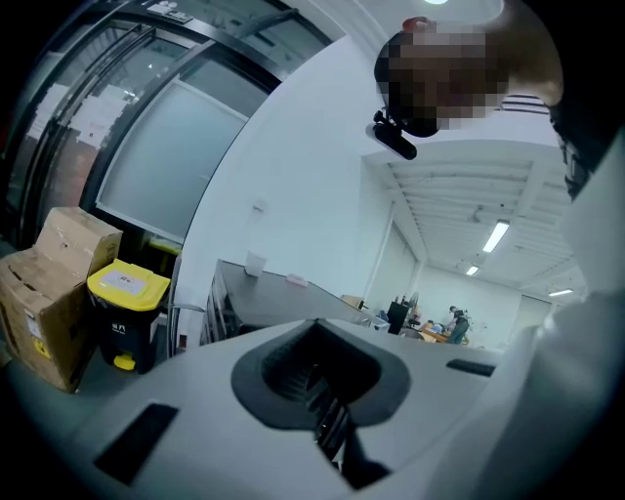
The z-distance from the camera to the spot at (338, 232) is 1.51 m.
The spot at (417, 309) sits 4.41 m from the camera.
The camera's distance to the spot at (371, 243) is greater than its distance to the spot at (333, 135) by 0.79 m.
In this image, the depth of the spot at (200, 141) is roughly 0.82 m.
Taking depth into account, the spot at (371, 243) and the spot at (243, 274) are 1.84 m apart.
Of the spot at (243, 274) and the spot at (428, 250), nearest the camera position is the spot at (243, 274).
